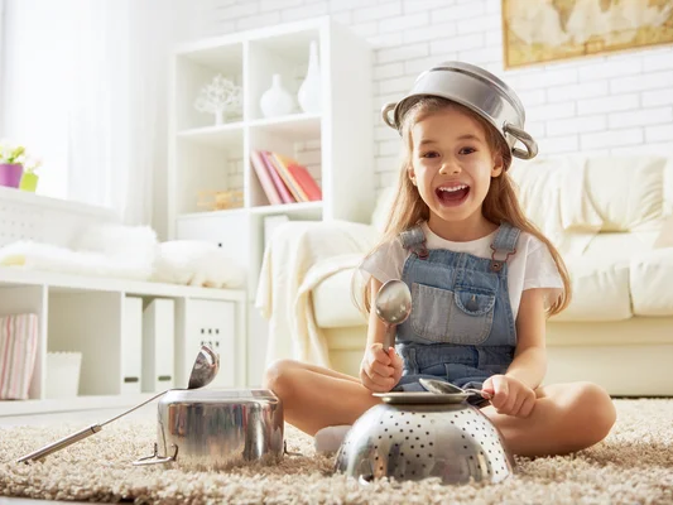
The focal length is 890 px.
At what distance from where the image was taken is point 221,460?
3.38 feet

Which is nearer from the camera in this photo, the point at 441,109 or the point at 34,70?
the point at 441,109

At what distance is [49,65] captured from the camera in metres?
3.60

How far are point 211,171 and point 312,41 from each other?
78 centimetres

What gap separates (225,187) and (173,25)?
0.78 metres

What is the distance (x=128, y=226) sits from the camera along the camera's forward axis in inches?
144

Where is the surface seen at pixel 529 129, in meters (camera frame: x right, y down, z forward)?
(0.78, -0.50, 3.60)

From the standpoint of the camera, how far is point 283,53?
13.0 feet

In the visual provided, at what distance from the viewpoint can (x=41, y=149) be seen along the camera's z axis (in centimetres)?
359

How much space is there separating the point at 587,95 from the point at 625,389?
1424 mm

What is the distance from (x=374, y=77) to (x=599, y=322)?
180 cm

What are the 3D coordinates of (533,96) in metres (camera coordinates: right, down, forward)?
(0.80, -0.63, 3.59)

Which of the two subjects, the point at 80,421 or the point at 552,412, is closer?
the point at 552,412

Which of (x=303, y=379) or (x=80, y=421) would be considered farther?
(x=80, y=421)

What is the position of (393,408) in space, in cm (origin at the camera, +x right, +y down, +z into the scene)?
(6, 16, 92)

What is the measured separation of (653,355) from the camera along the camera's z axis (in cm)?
248

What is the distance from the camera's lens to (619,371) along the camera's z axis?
2.50 m

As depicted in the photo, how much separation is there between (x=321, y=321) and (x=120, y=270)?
69 cm

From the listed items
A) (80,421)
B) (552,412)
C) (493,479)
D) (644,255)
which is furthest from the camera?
(644,255)

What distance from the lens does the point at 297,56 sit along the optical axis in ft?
13.1

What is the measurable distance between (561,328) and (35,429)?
4.84 feet

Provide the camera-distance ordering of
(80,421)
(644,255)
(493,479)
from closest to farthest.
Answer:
(493,479)
(80,421)
(644,255)

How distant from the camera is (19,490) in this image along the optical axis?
0.93m
